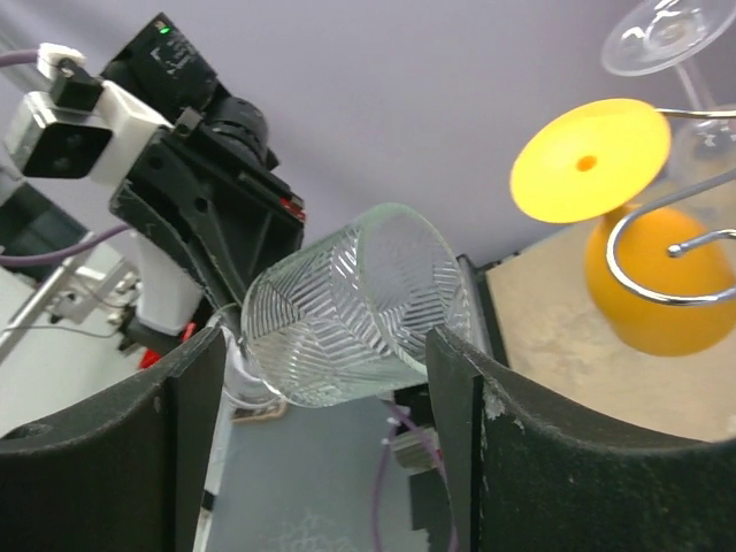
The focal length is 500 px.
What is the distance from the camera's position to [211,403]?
0.404 feet

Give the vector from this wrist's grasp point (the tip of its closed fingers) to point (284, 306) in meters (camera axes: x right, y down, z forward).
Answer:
(-0.018, -0.006, 0.035)

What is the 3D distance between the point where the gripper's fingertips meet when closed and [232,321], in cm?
12.0

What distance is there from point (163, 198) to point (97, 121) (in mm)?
53

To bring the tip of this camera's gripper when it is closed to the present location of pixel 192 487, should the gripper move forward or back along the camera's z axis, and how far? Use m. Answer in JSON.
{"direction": "back", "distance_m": 0.043}

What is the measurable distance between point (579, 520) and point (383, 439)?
640 mm

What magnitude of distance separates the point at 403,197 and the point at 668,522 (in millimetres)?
721

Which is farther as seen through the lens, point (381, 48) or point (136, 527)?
point (381, 48)

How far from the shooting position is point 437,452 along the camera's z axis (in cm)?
60.1

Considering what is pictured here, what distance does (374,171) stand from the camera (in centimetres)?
73.0

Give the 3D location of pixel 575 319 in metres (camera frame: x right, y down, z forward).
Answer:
(0.252, 0.053, 0.626)

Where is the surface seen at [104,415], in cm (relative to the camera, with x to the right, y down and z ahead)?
(-4.3, 2.3, 7.8)

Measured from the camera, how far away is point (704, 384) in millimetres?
491

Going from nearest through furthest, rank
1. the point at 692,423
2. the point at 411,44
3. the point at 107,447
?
the point at 107,447
the point at 692,423
the point at 411,44

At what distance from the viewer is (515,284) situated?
28.54 inches

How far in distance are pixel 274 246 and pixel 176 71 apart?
0.451 ft

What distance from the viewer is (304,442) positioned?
764 millimetres

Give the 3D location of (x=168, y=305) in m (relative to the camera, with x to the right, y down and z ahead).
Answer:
(-0.207, 0.030, 0.503)

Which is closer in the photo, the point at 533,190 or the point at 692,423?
the point at 533,190

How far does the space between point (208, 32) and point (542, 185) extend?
20.31 inches

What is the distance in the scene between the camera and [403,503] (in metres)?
0.590

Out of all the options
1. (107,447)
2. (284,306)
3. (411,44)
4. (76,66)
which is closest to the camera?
(107,447)

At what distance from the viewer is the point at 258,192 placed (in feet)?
0.935

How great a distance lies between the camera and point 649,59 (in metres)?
0.292

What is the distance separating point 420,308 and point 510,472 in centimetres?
10.3

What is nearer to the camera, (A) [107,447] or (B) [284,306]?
(A) [107,447]

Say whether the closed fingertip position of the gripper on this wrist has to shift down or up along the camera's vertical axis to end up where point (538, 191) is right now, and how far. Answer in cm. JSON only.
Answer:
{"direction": "up", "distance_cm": 6.2}
